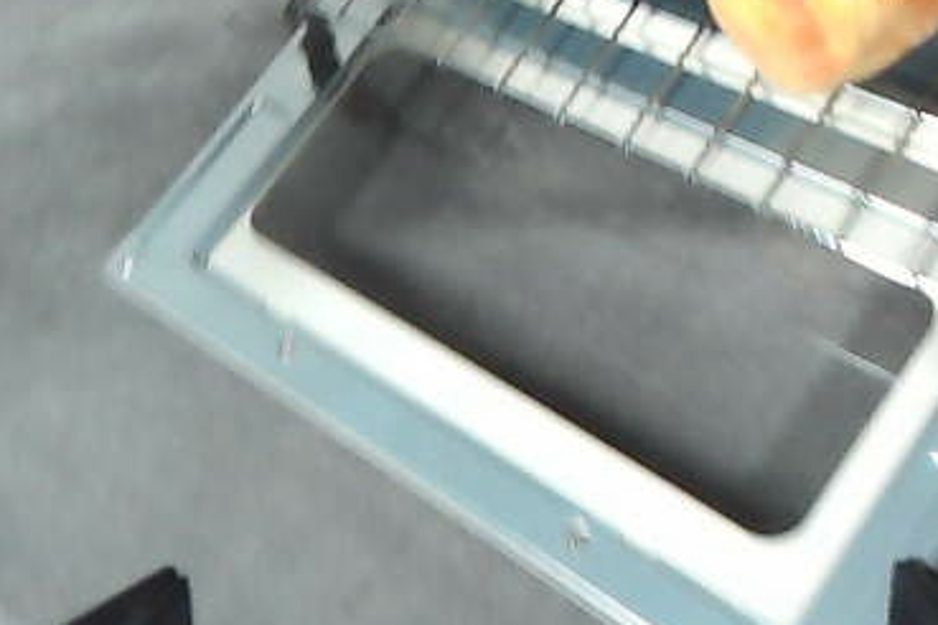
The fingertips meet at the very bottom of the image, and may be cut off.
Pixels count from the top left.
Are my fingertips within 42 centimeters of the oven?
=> yes
